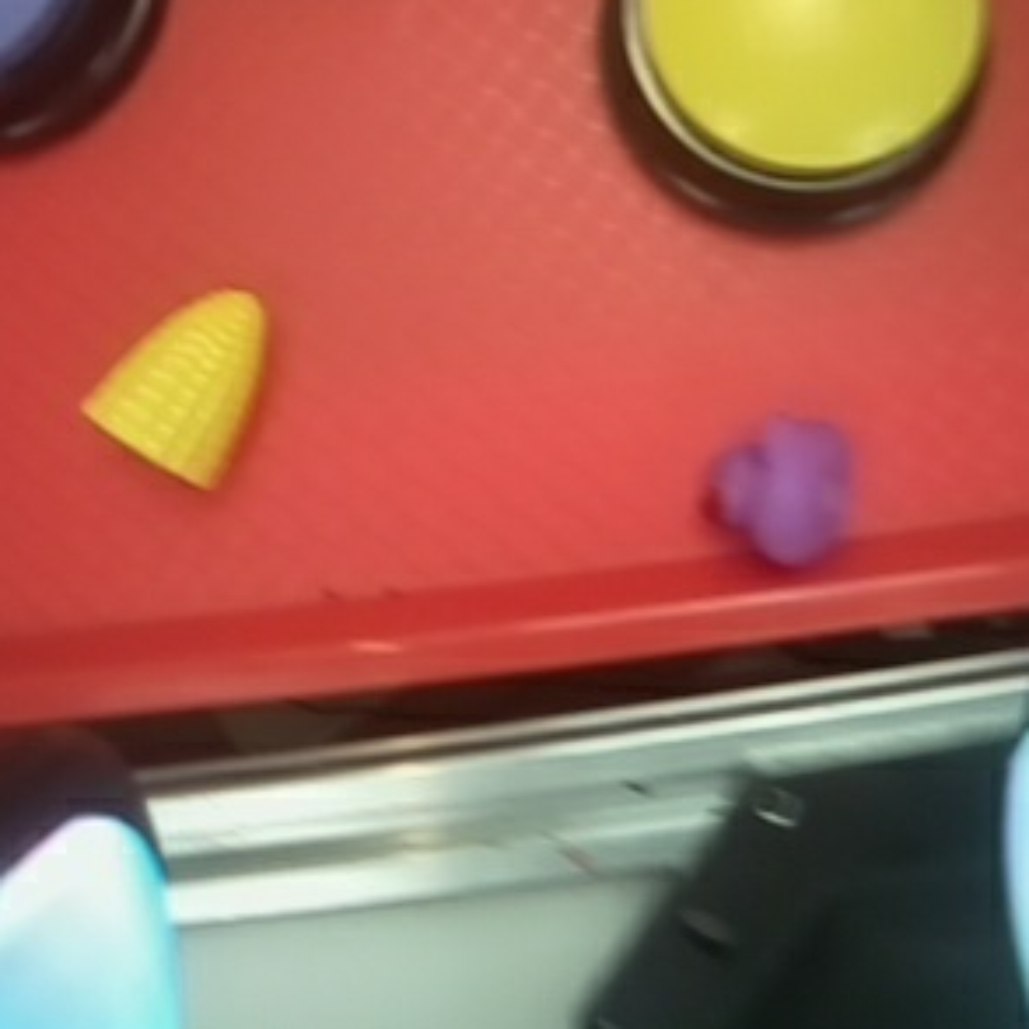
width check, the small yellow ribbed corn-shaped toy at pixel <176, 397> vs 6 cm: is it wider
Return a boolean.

False

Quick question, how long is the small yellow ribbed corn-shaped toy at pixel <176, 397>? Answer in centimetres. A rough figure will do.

About 4 cm.

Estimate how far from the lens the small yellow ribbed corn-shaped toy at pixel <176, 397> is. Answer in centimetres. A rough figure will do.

About 24 cm.

